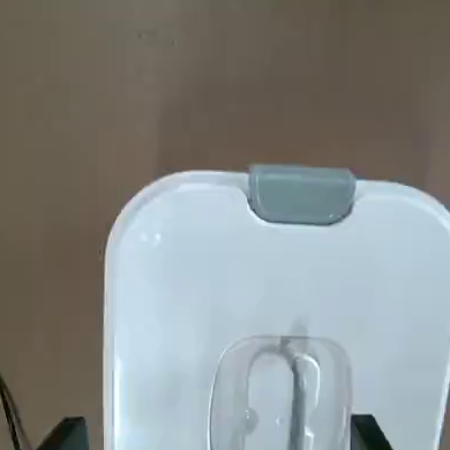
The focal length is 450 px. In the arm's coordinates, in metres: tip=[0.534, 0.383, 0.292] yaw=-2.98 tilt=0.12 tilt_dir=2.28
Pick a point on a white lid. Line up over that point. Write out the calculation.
White lid: at (203, 277)
Where the gripper would land: (221, 306)
Offset right in the image ≈ -0.010 m
Offset up in the image ≈ 0.018 m
Image right, in the arm's axes = (cos(yaw), sin(yaw)) = (cos(-2.98), sin(-2.98)) = (-0.987, -0.161)
Image up, in the arm's axes = (-sin(yaw), cos(yaw)) = (0.161, -0.987)
Move = offset right · image right + offset up · image up = -0.010 · (-0.987, -0.161) + 0.018 · (0.161, -0.987) = (0.013, -0.016) m
Goal = tip + move = (0.534, 0.383) + (0.013, -0.016) = (0.547, 0.367) m
Distance to move = √(0.013² + (-0.016)²) = 0.021 m
Lined up before moving (within 0.02 m)? 0.021 ≥ 0.02, so no
